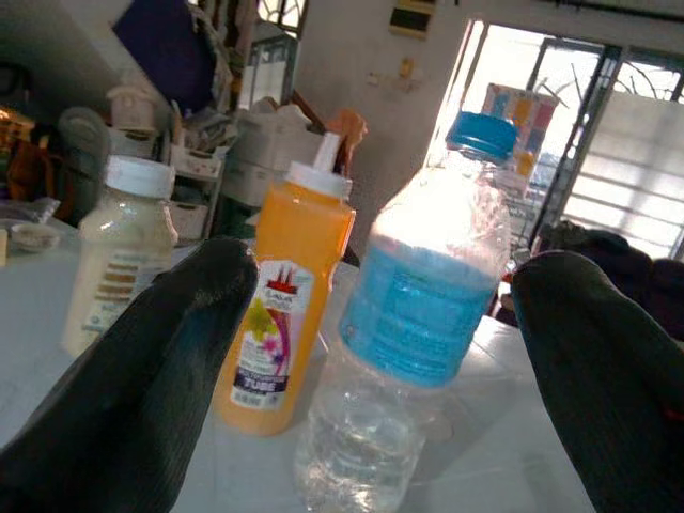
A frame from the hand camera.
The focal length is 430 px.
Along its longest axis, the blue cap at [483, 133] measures 1.0 inches.
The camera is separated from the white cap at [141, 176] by 9.8 inches.
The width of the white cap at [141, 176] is 0.8 inches.
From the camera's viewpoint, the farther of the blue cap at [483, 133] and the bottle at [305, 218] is the bottle.
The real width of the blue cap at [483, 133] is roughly 0.6 inches.
